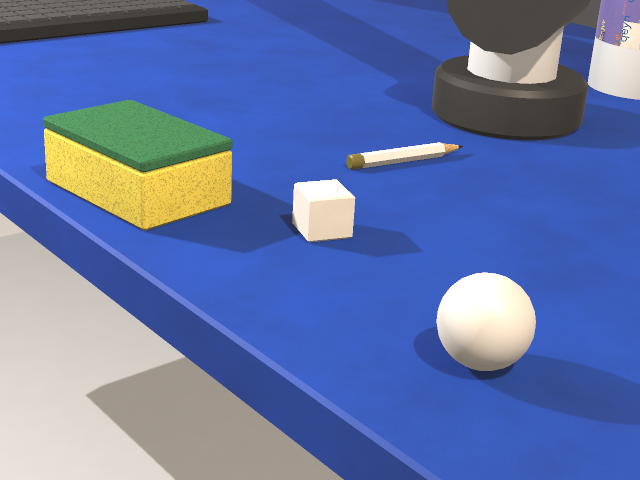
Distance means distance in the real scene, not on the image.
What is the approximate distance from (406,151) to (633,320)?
219 millimetres

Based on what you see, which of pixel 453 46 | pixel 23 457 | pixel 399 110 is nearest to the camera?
pixel 399 110

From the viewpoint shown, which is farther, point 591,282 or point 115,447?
point 115,447

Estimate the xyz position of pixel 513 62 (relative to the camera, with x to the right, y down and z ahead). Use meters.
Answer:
(0.134, -0.123, 0.696)

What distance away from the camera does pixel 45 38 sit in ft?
2.921

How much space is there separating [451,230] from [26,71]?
0.409 metres

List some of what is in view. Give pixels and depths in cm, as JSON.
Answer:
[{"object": "ball", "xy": [486, 321], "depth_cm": 39.1}, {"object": "pencil", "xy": [399, 155], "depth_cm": 63.6}]

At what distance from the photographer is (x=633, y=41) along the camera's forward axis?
79.6cm

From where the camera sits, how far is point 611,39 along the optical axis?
2.653ft

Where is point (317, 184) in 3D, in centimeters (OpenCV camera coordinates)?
(-0.1, -2.9, 52.9)

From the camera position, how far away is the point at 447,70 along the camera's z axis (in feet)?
2.374

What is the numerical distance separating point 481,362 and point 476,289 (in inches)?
1.14

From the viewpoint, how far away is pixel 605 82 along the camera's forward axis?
0.822 metres

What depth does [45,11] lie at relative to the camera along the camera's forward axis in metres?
0.915

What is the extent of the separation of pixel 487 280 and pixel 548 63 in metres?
0.345

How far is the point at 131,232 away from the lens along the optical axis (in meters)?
0.521

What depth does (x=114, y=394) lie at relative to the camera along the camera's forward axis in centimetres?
179.1

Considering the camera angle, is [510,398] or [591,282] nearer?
[510,398]
